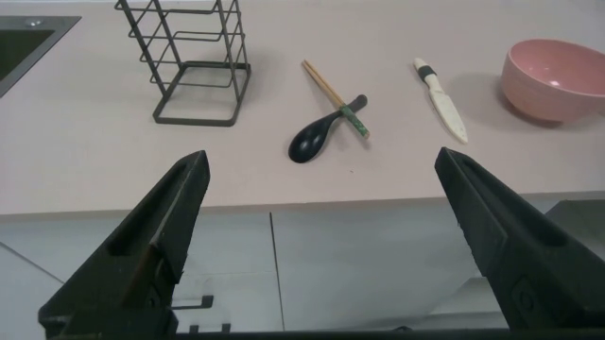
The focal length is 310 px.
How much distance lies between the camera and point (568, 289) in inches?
2.54

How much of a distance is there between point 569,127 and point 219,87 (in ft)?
1.724

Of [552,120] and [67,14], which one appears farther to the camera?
[67,14]

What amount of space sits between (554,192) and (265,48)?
19.44 inches

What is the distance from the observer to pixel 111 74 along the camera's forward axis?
1.653ft

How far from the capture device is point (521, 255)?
78 mm

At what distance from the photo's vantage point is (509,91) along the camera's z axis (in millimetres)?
445

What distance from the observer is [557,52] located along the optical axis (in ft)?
1.524

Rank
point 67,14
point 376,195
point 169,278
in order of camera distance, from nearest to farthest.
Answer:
1. point 169,278
2. point 376,195
3. point 67,14

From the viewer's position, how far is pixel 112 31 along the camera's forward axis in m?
0.605

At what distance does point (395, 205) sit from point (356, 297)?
418mm

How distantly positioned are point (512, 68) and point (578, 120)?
14.3cm

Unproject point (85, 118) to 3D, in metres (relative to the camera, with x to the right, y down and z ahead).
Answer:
(-0.301, -0.078, 0.428)

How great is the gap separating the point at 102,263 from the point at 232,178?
28.6cm

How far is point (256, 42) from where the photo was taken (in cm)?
58.4

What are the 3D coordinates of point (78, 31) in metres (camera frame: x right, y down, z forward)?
(-0.442, -0.284, 0.608)

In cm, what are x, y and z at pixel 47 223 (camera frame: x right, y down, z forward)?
(-30.0, 5.9, 36.1)

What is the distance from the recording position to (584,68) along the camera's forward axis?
45.2 centimetres

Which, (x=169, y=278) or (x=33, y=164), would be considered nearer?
(x=169, y=278)

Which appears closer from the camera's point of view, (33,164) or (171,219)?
(171,219)

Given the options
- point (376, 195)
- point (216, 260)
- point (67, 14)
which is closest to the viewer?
point (376, 195)

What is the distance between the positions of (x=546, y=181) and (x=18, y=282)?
0.821m

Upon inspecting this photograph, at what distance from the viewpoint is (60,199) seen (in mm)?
336
